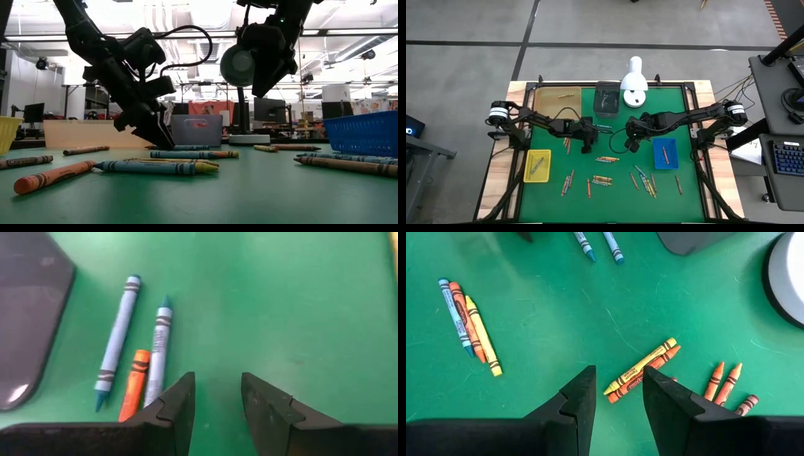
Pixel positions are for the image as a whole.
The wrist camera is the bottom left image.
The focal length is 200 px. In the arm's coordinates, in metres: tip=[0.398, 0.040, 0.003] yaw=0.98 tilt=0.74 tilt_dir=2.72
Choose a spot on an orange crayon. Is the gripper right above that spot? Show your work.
Orange crayon: pixel (132, 386)
Going straight down, the gripper lands at: (220, 383)
Gap right in the picture ~ -0.049 m
Gap up in the picture ~ -0.002 m
Picture right, in the arm's axes = (cos(yaw), sin(yaw)) = (cos(0.98), sin(0.98)) = (0.557, 0.830)
Picture up, in the arm's axes = (-sin(yaw), cos(yaw)) = (-0.830, 0.557)
Move = gap right * picture right + gap up * picture up = -0.049 * (0.557, 0.830) + (-0.002) * (-0.830, 0.557) = (-0.026, -0.042) m
Goal = tip + move = (0.398, 0.040) + (-0.026, -0.042) = (0.372, -0.002) m
Distance to move = sqrt((-0.026)**2 + (-0.042)**2) = 0.049 m
Lined up (within 0.02 m)? 0.049 >= 0.02, so no
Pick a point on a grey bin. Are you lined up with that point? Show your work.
Grey bin: pixel (28, 313)
Going straight down, the gripper lands at: (220, 383)
Gap right in the picture ~ -0.112 m
Gap up in the picture ~ 0.040 m
Picture right, in the arm's axes = (cos(yaw), sin(yaw)) = (cos(0.98), sin(0.98)) = (0.557, 0.830)
Picture up, in the arm's axes = (-sin(yaw), cos(yaw)) = (-0.830, 0.557)
Move = gap right * picture right + gap up * picture up = -0.112 * (0.557, 0.830) + 0.040 * (-0.830, 0.557) = (-0.096, -0.071) m
Goal = tip + move = (0.398, 0.040) + (-0.096, -0.071) = (0.302, -0.031) m
Distance to move = sqrt((-0.096)**2 + (-0.071)**2) = 0.119 m
Lined up (within 0.02 m)? 0.119 >= 0.02, so no
